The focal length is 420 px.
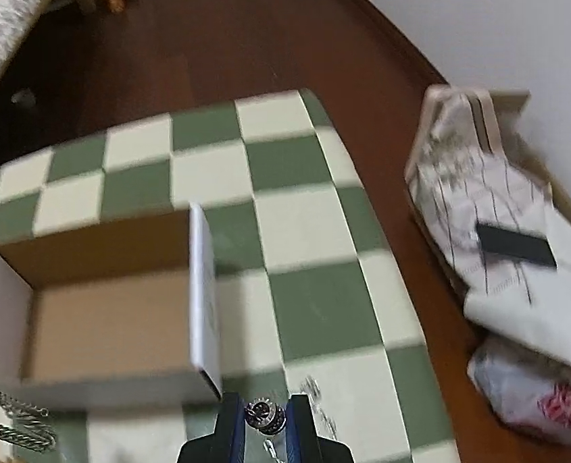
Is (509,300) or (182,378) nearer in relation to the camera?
(182,378)

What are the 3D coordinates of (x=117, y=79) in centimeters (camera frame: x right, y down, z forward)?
(-59.1, -57.4, 136.2)

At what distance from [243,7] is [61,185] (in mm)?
1578

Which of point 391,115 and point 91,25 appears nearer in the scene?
point 391,115

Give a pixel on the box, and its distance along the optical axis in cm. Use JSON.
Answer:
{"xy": [112, 314], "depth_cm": 31.5}

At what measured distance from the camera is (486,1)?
2.723 feet

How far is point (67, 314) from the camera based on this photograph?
31.6 cm

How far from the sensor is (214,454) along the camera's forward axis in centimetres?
8.1

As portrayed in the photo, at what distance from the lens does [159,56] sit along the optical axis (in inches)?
56.49

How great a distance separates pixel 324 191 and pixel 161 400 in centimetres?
23.2

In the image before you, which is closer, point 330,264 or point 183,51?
point 330,264

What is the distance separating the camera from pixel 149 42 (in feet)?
5.004

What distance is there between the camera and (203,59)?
4.564ft

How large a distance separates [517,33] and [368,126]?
19.60 inches

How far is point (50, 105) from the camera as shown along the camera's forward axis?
1.311m

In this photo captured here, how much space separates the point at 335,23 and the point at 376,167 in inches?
33.47

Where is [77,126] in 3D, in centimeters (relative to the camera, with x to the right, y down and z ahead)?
(-66.2, -36.4, 120.8)

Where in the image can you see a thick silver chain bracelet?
(1, 422)

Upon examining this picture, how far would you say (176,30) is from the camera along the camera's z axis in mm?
1569
